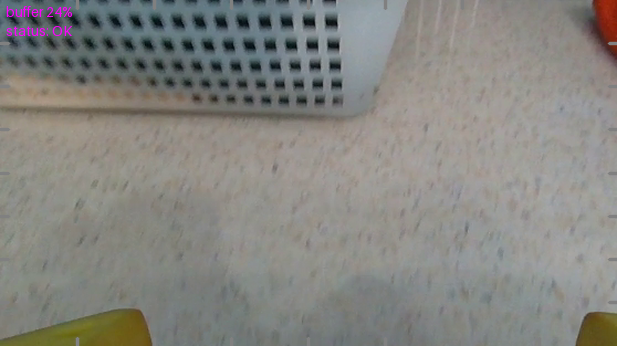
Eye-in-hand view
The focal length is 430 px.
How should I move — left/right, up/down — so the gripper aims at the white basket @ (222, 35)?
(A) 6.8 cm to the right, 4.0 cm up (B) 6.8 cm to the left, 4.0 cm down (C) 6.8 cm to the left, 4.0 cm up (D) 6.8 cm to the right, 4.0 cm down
C

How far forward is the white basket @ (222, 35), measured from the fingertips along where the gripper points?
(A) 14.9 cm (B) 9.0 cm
A

